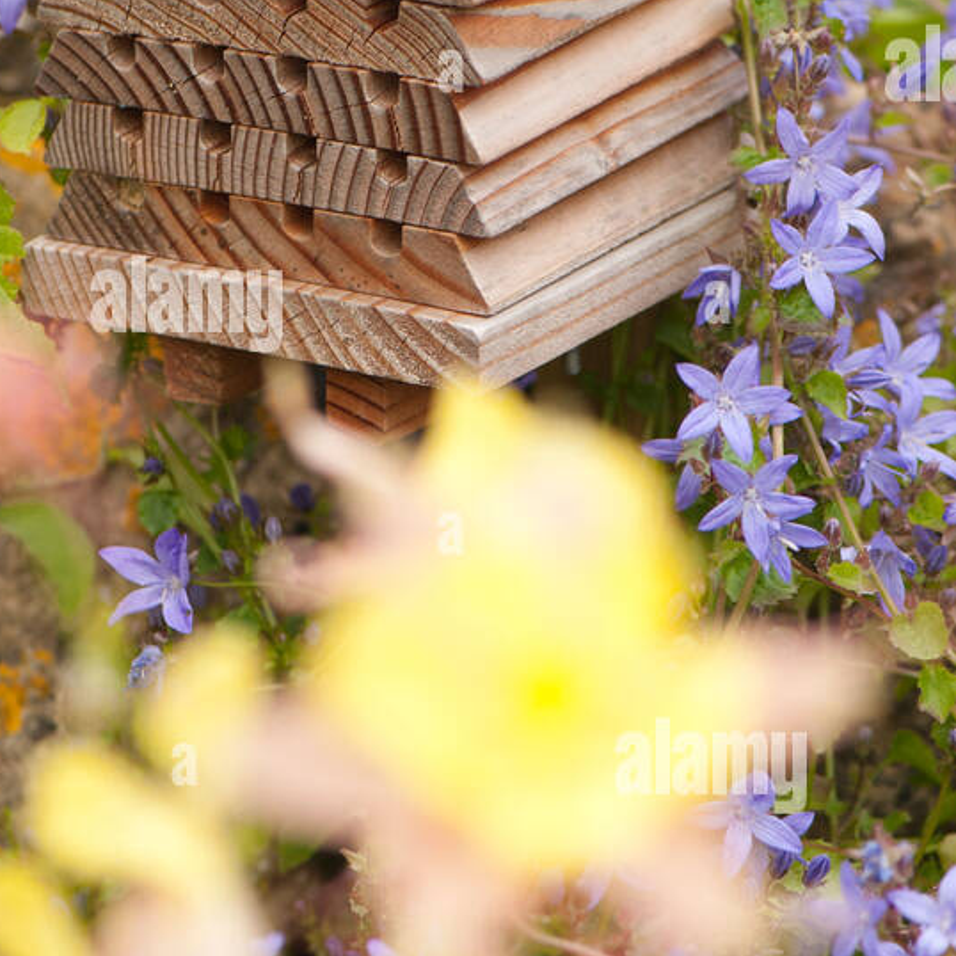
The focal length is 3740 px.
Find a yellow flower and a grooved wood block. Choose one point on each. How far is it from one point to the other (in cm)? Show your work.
Yellow flower: at (526, 638), depth ≈ 49.4 cm
Grooved wood block: at (374, 317), depth ≈ 78.5 cm
Gap in the image plane ≈ 4.8 cm
Depth gap = 78.5 - 49.4 = 29.1 cm
Total distance = √(gap in the image plane² + depth gap²) = √(4.8² + 29.1²) = 29.5 cm
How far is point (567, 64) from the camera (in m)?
0.803
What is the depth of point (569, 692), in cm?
49.2
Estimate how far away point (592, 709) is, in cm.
49.1
